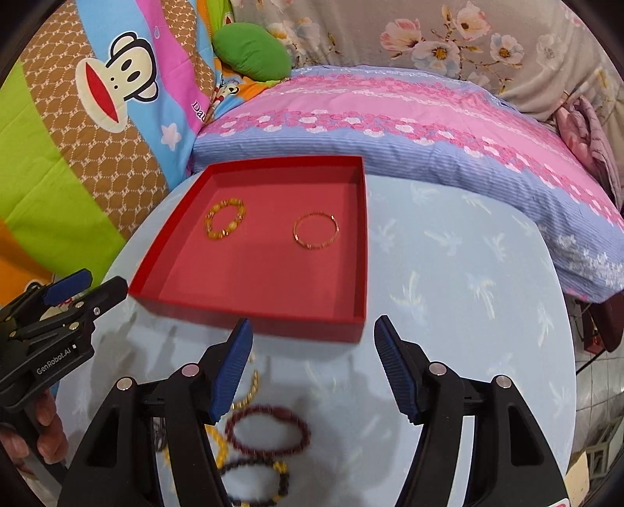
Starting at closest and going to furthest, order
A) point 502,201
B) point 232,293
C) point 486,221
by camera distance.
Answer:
point 232,293, point 486,221, point 502,201

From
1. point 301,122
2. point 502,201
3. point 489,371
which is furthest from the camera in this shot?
point 301,122

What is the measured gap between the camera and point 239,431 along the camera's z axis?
0.533 feet

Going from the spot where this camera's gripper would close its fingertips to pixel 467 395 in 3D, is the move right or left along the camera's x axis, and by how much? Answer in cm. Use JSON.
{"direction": "right", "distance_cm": 5.3}

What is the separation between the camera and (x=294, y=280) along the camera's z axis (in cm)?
25.0

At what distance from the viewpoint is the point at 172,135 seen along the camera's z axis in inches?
14.96

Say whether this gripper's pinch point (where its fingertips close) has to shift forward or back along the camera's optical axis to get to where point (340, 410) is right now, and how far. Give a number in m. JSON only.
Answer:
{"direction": "forward", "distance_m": 0.040}

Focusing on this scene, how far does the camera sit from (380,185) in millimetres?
337

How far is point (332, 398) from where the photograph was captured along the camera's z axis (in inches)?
6.94

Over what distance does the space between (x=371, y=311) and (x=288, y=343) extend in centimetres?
8.2

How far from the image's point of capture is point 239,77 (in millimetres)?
629

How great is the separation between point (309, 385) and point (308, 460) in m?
0.067

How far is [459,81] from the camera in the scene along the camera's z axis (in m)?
0.661

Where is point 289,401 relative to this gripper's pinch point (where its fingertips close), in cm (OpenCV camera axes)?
(-2.1, 7.9, 4.9)

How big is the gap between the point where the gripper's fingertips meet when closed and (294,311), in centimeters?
10.1

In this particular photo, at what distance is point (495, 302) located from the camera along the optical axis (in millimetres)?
205

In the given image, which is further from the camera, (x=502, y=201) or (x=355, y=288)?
(x=502, y=201)

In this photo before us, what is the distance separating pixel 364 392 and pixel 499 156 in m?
0.483

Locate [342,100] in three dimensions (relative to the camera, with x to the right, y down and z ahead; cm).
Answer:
(7.5, -41.2, 51.3)

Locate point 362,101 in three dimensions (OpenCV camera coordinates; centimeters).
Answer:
(12.3, -40.4, 50.4)

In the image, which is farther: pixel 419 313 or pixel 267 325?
pixel 419 313

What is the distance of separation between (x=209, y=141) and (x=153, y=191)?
0.164 m

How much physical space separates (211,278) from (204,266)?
24 millimetres

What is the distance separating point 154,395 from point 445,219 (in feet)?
1.100

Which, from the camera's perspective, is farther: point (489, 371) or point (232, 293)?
point (232, 293)

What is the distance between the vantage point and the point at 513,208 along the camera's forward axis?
0.291m

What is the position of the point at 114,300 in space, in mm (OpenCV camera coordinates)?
(-141, 27, 127)
